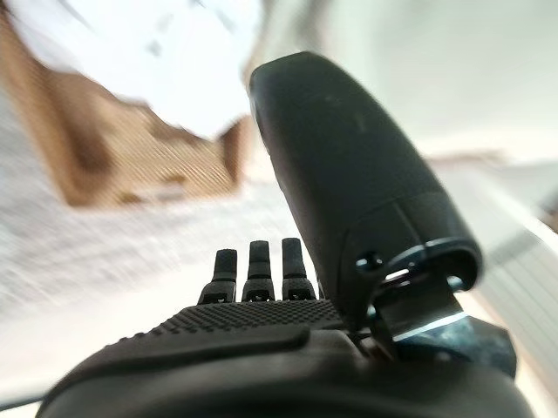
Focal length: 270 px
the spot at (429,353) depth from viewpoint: 48 mm
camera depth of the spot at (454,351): 48 mm
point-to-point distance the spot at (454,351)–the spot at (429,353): 5 mm
